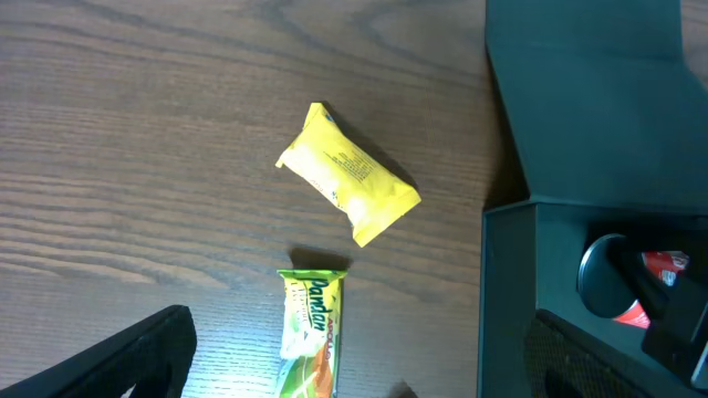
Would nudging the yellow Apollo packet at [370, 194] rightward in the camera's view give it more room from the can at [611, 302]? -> No.
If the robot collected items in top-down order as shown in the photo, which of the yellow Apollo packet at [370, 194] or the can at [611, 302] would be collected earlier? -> The yellow Apollo packet.
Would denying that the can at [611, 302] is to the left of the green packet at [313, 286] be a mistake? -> No.
